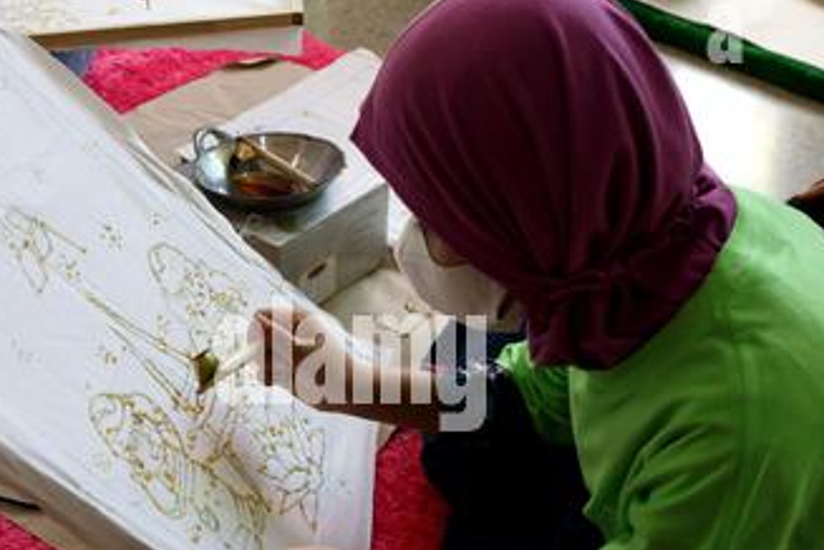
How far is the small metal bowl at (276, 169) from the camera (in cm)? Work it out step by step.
Opposite edges: (189, 160), (343, 169)
True size ≈ 17.5 cm
Size in the image = √((343 - 189)² + (169 - 160)²) = 154 px
Focal length ≈ 1080 px
Distance = focal length · true size / size in the image = 1080 · 17.5 / 154 = 122.7 cm
